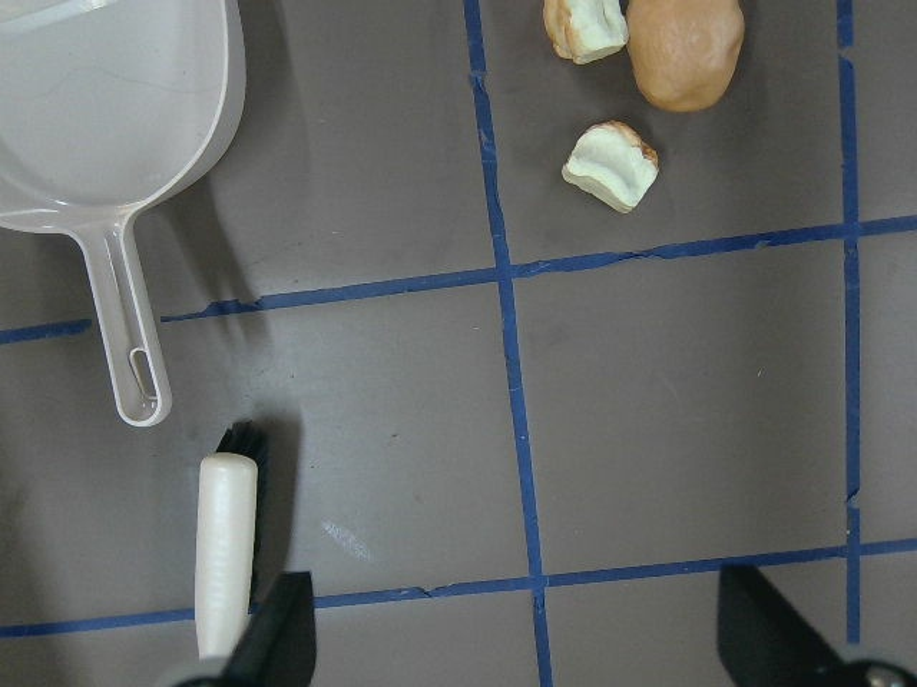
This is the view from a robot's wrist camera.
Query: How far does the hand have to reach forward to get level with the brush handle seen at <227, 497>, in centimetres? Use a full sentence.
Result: For the fingertips to be even with the brush handle seen at <227, 497>, the arm must advance 27.7 cm.
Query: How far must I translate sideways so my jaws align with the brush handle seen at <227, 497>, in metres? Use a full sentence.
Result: Compared with the fingertips, the brush handle seen at <227, 497> sits off to the side by 0.169 m left.
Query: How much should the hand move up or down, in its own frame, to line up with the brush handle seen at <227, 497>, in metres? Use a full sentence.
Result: The up/down offset of the brush handle seen at <227, 497> from the tool axis, in the tool frame, is 0.076 m down.
